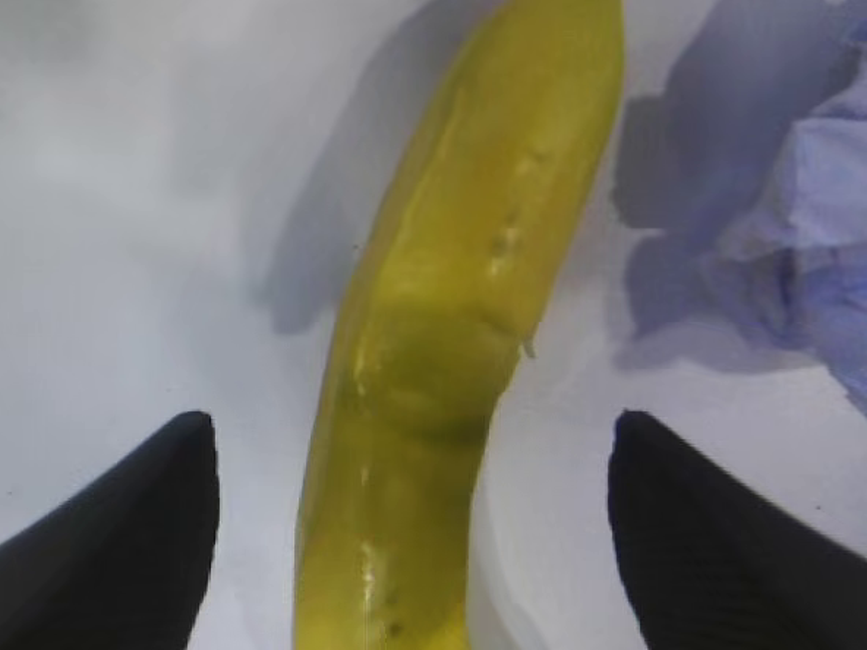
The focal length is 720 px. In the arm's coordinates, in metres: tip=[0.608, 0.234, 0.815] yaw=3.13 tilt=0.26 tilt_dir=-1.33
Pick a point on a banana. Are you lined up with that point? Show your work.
Banana: at (445, 299)
Spot straight below the gripper: (412, 460)
Gap right in the picture ≈ 0.006 m
Gap up in the picture ≈ 0.028 m
Picture right, in the arm's axes = (cos(yaw), sin(yaw)) = (cos(3.13), sin(3.13)) = (-1.000, 0.012)
Picture up, in the arm's axes = (-sin(yaw), cos(yaw)) = (-0.012, -1.000)
Move = gap right × picture right + gap up × picture up = 0.006 × (-1.000, 0.012) + 0.028 × (-0.012, -1.000) = (-0.006, -0.028) m
Target = tip + move = (0.608, 0.234) + (-0.006, -0.028) = (0.602, 0.206) m
Length of the move = √((-0.006)² + (-0.028)²) = 0.029 m
Lined up (within 0.02 m)? 0.029 ≥ 0.02, so no
